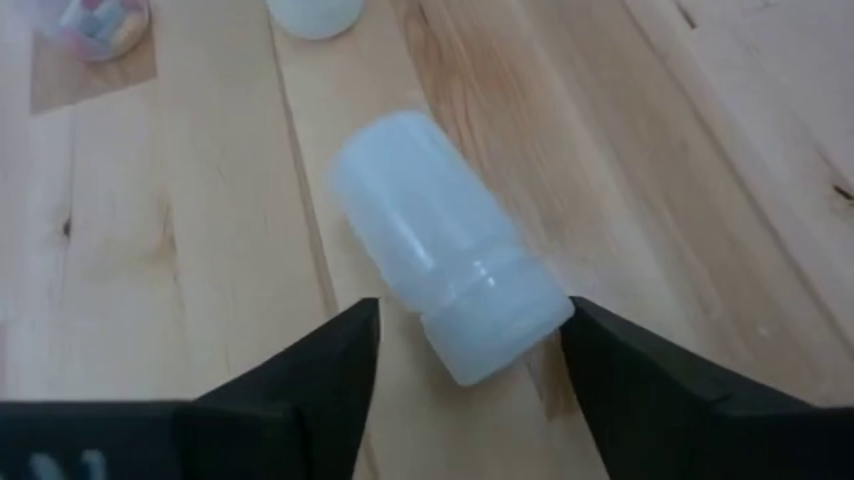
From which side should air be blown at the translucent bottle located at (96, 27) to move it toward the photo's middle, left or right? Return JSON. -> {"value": "left"}
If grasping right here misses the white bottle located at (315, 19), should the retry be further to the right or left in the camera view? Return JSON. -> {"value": "left"}
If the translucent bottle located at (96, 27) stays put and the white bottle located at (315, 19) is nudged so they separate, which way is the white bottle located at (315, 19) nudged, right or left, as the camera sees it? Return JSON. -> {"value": "right"}
